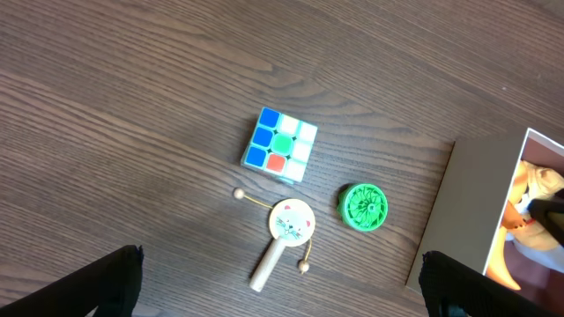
the point at (516, 126) camera depth: 38 centimeters
the point at (508, 240) camera depth: 36 centimeters
the point at (527, 189) camera depth: 31 centimeters
the point at (139, 244) camera depth: 29 centimeters
